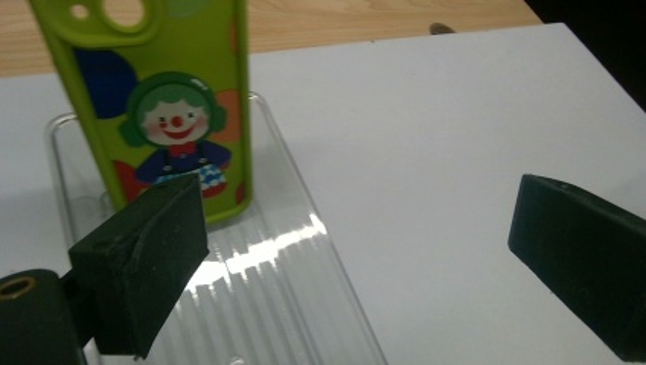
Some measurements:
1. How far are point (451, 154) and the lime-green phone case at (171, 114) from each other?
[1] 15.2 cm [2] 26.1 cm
2
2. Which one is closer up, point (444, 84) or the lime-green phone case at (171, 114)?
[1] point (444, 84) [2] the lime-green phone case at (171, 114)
2
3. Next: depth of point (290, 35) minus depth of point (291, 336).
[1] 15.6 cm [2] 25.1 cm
1
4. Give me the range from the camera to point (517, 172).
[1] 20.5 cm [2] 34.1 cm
2
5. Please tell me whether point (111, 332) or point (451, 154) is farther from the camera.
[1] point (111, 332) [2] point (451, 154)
2
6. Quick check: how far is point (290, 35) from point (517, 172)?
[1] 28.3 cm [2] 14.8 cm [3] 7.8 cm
1
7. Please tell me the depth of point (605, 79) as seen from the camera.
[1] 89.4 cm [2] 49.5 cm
2
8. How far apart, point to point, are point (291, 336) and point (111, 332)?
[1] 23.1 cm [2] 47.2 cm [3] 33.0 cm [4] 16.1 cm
4
